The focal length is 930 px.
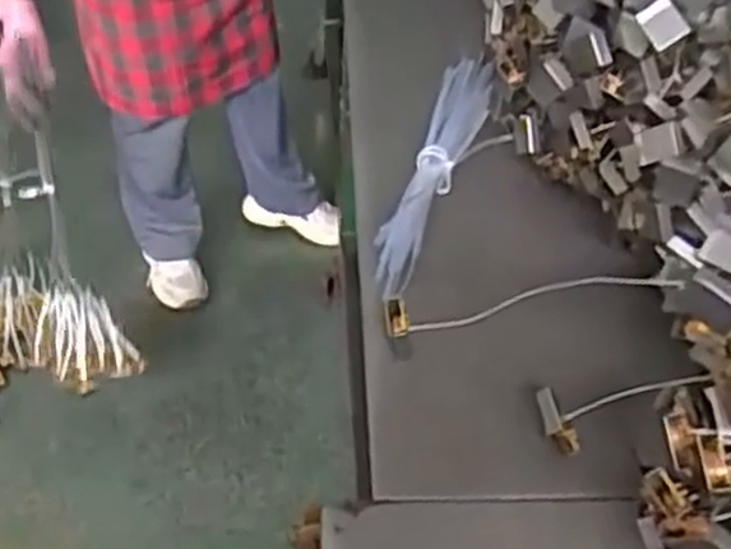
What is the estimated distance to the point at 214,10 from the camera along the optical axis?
1488 mm

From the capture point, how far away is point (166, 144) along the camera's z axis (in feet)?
5.389

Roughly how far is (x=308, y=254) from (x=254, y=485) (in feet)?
1.850

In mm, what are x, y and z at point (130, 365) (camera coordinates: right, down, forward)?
(-376, 146, 1482)

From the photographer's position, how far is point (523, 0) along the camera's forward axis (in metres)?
0.807

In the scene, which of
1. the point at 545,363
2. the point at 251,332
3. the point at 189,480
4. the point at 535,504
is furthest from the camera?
the point at 251,332

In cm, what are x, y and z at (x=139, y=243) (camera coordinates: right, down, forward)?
(-44.4, -6.1, 181.7)

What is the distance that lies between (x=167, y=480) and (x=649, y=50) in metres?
1.108

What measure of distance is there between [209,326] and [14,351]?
356 mm

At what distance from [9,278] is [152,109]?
0.426 metres

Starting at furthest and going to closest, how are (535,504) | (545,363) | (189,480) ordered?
(189,480), (545,363), (535,504)

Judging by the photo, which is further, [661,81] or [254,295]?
[254,295]

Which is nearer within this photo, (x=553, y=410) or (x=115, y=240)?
(x=553, y=410)

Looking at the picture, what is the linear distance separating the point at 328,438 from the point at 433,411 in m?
0.879

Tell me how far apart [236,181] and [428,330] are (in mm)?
1226

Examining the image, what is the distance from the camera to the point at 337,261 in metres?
1.916

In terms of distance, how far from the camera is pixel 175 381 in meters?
1.683

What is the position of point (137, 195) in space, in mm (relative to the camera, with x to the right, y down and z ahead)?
(-432, -148, 1750)

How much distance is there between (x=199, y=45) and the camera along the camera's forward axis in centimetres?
150.9

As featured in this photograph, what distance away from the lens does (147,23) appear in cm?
144.6

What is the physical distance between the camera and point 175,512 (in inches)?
58.79

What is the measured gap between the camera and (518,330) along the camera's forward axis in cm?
70.1

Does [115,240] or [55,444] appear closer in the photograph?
[55,444]
